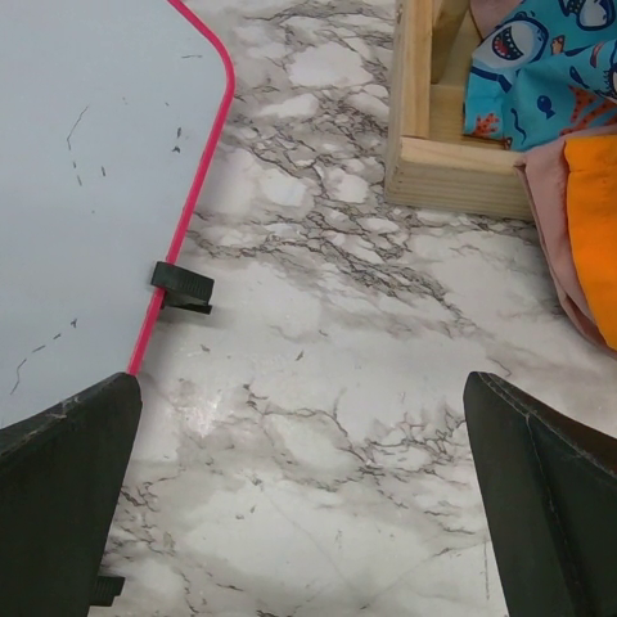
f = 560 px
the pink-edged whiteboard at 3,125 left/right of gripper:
left
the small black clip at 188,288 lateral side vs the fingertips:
left
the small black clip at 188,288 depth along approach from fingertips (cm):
11.5
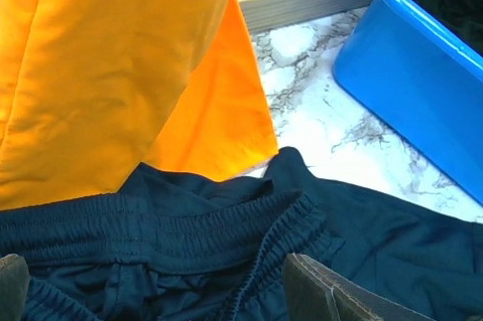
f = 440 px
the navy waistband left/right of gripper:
left
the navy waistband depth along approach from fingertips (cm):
9.7
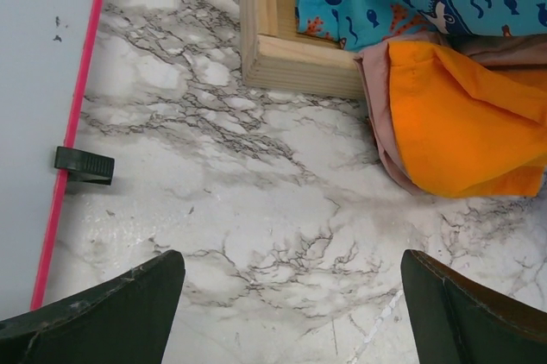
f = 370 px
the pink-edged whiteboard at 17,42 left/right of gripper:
left
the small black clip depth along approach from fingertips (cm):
8.2
